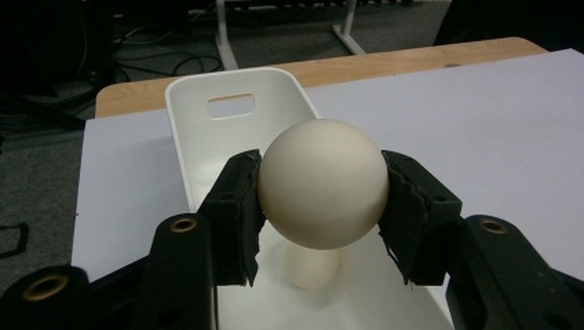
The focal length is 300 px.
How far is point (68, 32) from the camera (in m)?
1.22
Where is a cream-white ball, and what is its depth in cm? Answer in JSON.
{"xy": [322, 216], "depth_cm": 8.3}
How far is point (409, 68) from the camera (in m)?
0.50
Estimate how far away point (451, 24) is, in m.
1.43
